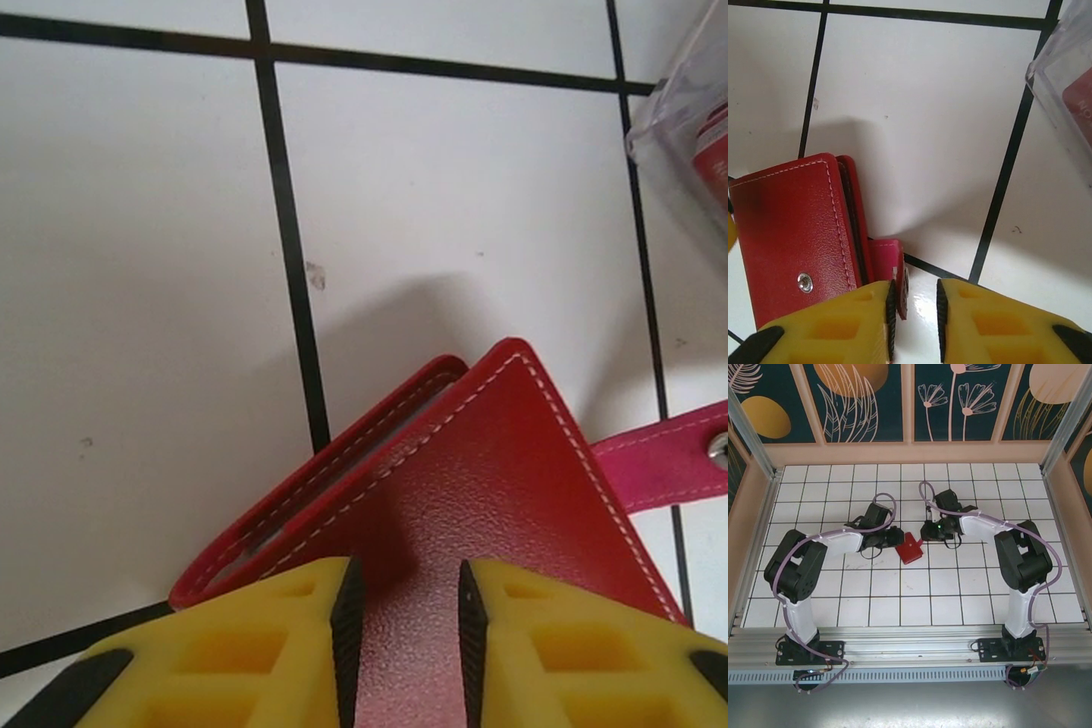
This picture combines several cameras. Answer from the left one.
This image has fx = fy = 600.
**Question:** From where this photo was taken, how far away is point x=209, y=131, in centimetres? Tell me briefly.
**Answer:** Point x=209, y=131 is at a depth of 11.2 cm.

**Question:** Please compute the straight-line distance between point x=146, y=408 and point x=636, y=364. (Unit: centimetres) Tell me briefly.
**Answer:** Straight-line distance, point x=146, y=408 to point x=636, y=364: 12.2 cm.

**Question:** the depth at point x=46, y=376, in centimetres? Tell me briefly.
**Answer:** From where the picture was taken, point x=46, y=376 is about 10.0 cm away.

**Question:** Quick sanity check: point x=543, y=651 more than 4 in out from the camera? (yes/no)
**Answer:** no

